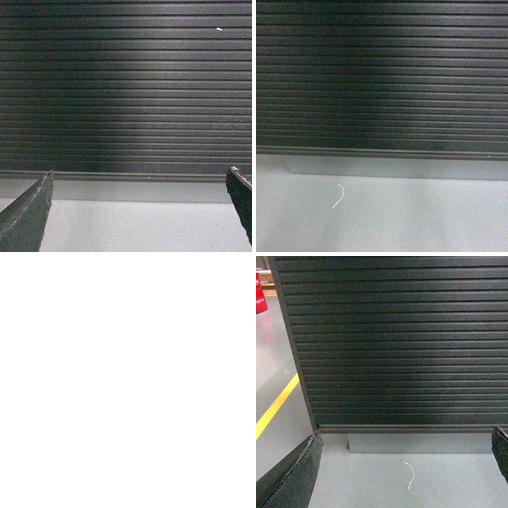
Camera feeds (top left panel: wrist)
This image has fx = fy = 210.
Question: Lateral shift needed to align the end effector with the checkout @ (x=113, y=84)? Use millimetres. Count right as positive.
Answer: -25

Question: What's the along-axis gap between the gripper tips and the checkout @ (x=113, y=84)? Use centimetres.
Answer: 42

